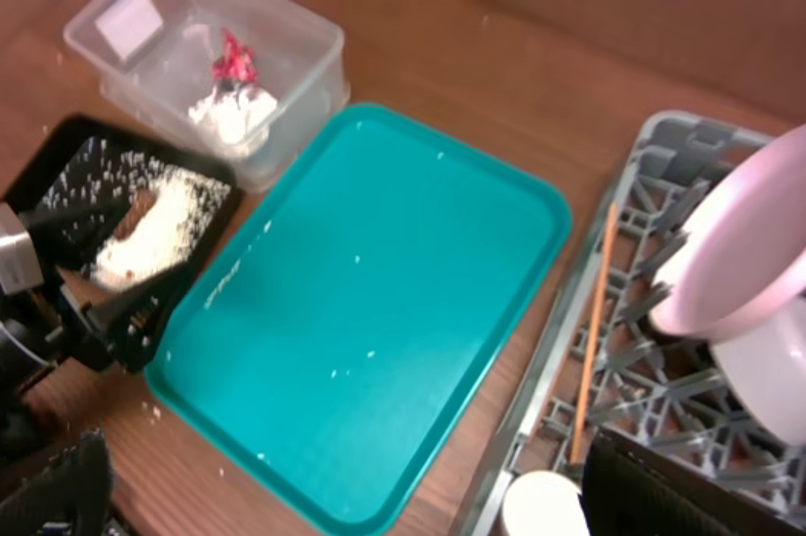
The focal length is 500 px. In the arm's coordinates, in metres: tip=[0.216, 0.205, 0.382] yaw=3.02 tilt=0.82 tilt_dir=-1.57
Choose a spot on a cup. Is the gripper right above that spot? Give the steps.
Cup: pixel (544, 513)
Spot straight below the gripper: (399, 471)
Offset right in the picture ≈ 0.099 m
Offset up in the picture ≈ -0.027 m
Picture right, in the arm's axes = (cos(yaw), sin(yaw)) = (cos(3.02), sin(3.02)) = (-0.993, 0.121)
Picture up, in the arm's axes = (-sin(yaw), cos(yaw)) = (-0.121, -0.993)
Move = offset right × picture right + offset up × picture up = 0.099 × (-0.993, 0.121) + (-0.027) × (-0.121, -0.993) = (-0.095, 0.039) m
Goal = tip + move = (0.216, 0.205) + (-0.095, 0.039) = (0.121, 0.244) m
Length of the move = √((-0.095)² + 0.039²) = 0.103 m
Lined up (within 0.02 m)? 0.103 ≥ 0.02, so no
